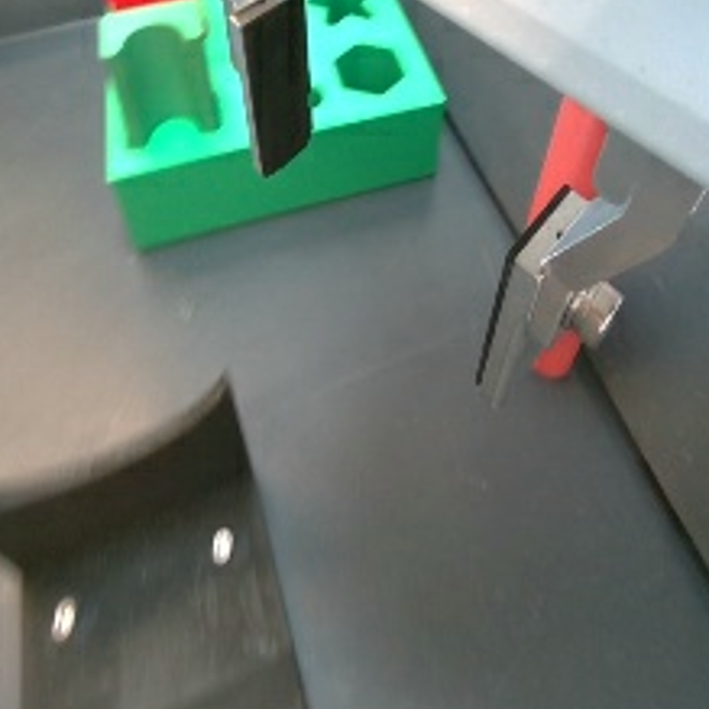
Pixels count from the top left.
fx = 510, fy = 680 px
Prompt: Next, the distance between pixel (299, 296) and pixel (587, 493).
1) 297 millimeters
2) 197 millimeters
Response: 2

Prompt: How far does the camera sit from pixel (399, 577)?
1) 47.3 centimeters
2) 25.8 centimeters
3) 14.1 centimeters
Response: 2

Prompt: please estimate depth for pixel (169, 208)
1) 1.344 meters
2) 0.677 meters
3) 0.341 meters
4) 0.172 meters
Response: 3

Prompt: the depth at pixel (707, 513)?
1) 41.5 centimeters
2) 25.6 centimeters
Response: 2

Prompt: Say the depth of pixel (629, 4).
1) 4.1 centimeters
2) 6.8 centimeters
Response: 2

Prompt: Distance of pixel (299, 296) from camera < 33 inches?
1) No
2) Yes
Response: 2

